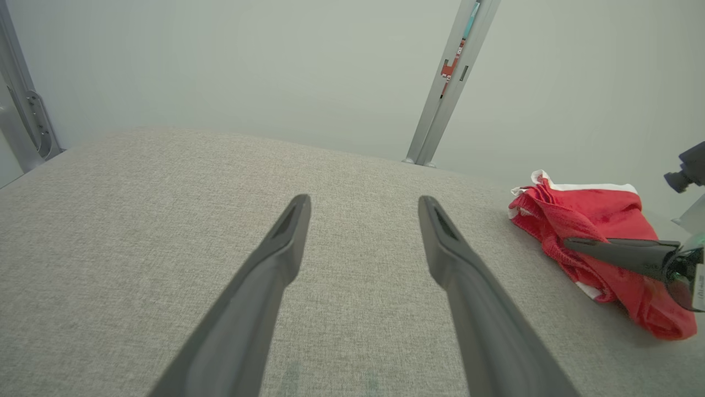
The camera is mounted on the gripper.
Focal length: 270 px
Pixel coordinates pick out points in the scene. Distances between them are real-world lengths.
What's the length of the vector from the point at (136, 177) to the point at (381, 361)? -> 29.0 centimeters
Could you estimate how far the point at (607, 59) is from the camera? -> 60.9 centimeters
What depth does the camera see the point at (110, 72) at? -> 61.6 centimeters
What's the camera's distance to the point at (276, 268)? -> 7.4 centimeters
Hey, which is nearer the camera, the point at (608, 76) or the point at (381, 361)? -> The point at (381, 361)
